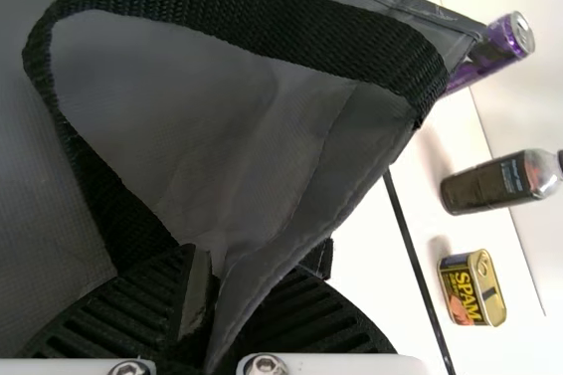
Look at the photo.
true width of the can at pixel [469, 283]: 7.1 centimeters.
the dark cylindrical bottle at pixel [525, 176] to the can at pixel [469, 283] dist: 14.6 centimeters.
